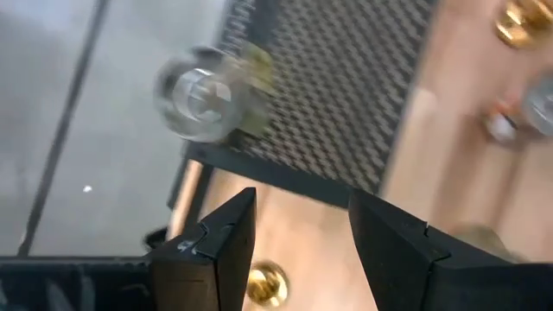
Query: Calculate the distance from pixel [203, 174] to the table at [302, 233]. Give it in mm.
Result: Looks like 184 mm.
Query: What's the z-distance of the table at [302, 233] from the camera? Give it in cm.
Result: Roughly 41.8 cm.
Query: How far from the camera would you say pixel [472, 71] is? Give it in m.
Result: It's roughly 0.380 m from the lens.
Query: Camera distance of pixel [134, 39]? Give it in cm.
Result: Pixel [134, 39] sits about 150.2 cm away.
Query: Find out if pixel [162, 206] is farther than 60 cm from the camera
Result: Yep
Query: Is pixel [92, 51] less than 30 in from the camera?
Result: Nope
